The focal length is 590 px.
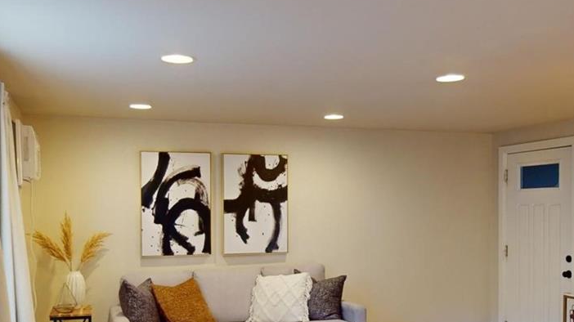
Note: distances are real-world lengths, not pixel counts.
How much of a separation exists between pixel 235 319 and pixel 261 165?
4.66 feet

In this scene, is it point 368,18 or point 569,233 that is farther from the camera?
point 569,233

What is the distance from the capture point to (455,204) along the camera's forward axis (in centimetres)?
615

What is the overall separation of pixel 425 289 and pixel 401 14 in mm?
4155

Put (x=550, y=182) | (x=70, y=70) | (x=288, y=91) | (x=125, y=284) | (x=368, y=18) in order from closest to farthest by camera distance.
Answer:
(x=368, y=18), (x=70, y=70), (x=288, y=91), (x=125, y=284), (x=550, y=182)

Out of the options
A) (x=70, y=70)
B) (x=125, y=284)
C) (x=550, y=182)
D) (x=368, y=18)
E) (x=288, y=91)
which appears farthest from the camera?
(x=550, y=182)

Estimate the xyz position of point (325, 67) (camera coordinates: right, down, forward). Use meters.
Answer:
(0.21, -0.50, 3.30)

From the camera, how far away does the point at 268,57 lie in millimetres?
3079

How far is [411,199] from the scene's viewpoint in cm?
601

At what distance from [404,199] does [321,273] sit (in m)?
1.23

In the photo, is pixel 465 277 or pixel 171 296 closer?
pixel 171 296

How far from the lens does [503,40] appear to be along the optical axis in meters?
2.77

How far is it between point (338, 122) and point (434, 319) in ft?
7.53

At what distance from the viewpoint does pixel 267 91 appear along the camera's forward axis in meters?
3.96

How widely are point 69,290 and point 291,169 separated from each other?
7.36ft

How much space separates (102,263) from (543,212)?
4.08 metres

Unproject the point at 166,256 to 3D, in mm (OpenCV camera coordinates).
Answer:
(-1065, 850, 5145)

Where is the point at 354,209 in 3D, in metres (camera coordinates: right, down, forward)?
(0.67, 0.49, 5.82)

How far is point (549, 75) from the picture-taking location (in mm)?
3516

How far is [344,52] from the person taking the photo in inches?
118

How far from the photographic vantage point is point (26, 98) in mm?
4248

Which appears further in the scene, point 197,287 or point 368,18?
point 197,287

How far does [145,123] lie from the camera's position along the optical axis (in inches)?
204
